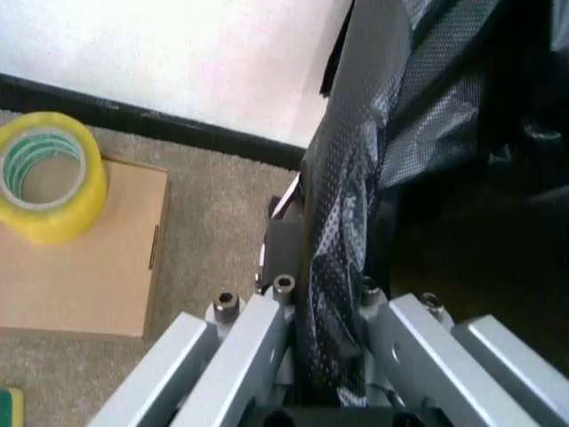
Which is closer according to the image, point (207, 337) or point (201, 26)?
point (207, 337)

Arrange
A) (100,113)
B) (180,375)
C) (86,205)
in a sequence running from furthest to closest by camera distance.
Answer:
(100,113) > (86,205) > (180,375)

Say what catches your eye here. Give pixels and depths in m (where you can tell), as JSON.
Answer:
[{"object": "yellow tape roll", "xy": [49, 173], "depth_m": 0.390}, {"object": "bag film", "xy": [333, 268]}]

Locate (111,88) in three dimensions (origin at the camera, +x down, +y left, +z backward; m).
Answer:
(-0.149, 0.268, -0.447)

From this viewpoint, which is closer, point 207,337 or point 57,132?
point 207,337

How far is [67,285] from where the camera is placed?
1.164 feet

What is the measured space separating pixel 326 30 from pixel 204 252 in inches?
12.50

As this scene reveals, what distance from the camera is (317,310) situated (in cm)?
8.4

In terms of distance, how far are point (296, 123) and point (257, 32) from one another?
6.08 inches

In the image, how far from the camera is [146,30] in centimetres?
37.5

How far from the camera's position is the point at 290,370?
0.09m

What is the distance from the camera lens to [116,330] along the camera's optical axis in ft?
1.18

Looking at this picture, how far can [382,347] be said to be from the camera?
85 mm

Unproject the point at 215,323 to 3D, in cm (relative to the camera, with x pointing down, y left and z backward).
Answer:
(2.6, 2.1, -9.0)

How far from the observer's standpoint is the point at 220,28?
37.5 centimetres

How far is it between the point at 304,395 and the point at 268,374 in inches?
0.62

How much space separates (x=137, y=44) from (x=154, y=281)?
0.816 feet

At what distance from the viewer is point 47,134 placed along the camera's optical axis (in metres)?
0.37
